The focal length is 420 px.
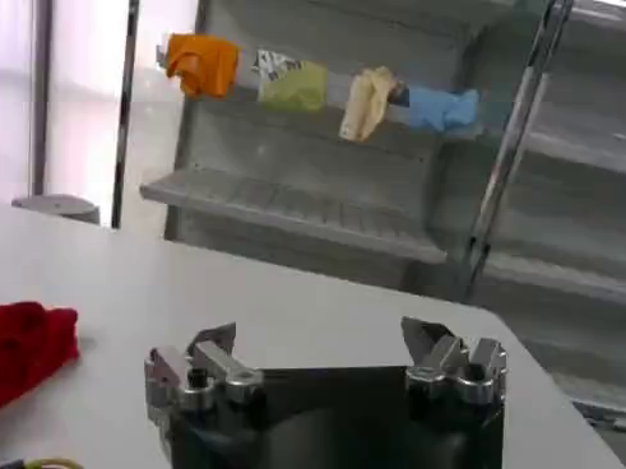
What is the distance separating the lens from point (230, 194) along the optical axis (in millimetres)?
1303

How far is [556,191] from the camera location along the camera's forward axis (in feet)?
4.586

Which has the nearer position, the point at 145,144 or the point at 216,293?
the point at 216,293

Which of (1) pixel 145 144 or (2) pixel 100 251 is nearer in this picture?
(2) pixel 100 251

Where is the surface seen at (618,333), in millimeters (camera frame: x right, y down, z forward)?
(1111, 358, 1511)

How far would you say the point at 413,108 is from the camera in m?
1.131

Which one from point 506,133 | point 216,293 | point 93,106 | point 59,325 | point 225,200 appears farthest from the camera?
point 93,106

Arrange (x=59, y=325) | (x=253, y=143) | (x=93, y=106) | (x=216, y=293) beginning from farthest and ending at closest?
(x=93, y=106), (x=253, y=143), (x=216, y=293), (x=59, y=325)

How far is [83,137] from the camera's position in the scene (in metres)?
1.775

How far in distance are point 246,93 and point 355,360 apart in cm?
89.0

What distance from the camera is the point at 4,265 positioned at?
0.493m

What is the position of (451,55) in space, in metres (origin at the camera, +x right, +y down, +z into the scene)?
(0.470, -0.604, 1.431)

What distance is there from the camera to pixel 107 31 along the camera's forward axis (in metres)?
1.651

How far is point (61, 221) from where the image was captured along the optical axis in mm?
660

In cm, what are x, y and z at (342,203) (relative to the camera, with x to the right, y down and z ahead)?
(10.5, -11.1, 152.0)

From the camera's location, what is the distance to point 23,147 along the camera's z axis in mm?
1825

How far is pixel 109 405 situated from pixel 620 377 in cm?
169.2

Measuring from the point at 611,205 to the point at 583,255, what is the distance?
183 mm

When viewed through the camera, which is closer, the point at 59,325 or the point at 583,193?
the point at 59,325

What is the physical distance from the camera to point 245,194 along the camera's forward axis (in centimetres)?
134.0

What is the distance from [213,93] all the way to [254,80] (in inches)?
4.47

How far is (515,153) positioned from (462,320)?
0.589 m

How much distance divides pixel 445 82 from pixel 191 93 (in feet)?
2.802
